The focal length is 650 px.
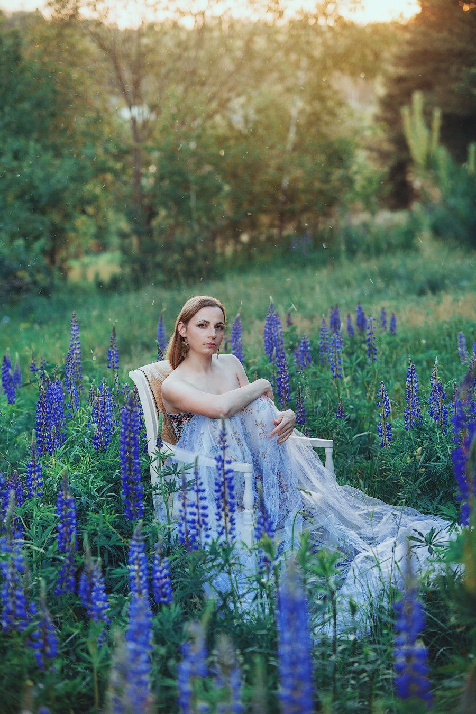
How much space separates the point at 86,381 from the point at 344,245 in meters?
10.3

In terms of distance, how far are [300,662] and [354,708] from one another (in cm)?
91

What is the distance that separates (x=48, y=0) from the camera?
14.5m

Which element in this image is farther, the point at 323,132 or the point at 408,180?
the point at 408,180

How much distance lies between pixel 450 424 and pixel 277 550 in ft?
5.15

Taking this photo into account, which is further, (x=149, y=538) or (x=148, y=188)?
(x=148, y=188)

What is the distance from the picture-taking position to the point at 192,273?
13.5 metres

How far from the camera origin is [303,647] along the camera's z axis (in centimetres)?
178

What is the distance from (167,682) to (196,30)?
15493 millimetres

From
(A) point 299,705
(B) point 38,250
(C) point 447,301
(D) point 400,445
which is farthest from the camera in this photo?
(B) point 38,250

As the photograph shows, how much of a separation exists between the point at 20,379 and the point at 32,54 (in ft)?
36.7

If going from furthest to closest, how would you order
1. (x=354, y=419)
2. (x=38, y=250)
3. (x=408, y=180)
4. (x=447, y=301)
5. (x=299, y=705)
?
(x=408, y=180) → (x=38, y=250) → (x=447, y=301) → (x=354, y=419) → (x=299, y=705)

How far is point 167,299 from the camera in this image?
10750 mm

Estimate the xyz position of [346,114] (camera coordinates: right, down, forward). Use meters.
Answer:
(2.85, -6.39, 17.20)

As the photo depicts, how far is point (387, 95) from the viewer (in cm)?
2266

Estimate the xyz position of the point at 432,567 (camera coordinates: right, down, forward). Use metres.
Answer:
(0.88, 0.95, 2.94)

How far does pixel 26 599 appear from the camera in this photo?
245cm

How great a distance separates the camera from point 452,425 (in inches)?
169

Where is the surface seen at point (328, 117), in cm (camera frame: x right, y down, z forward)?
(238, -633, 1723)

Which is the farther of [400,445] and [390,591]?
[400,445]

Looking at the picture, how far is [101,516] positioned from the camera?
3.20m

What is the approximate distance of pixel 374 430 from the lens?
5.11m

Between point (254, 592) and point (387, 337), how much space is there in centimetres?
421
